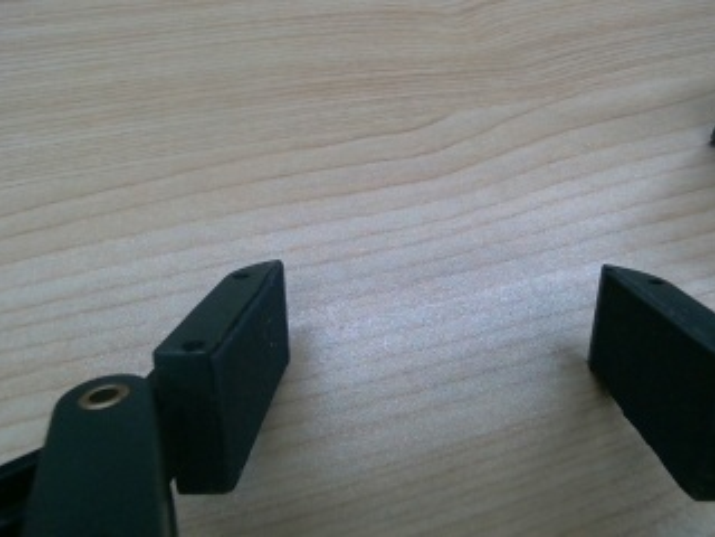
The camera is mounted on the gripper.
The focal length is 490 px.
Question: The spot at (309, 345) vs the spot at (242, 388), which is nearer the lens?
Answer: the spot at (242, 388)

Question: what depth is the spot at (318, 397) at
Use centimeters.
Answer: 10.4 centimetres

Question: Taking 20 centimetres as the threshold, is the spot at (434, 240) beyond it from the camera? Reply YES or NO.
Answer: NO

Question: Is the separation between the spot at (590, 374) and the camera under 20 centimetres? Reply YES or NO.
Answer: YES

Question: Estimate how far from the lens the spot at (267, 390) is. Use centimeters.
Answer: 8.3 centimetres

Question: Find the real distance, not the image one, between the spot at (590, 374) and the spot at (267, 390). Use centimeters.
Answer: 6.9 centimetres

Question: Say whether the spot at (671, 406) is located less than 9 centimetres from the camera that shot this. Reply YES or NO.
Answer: YES

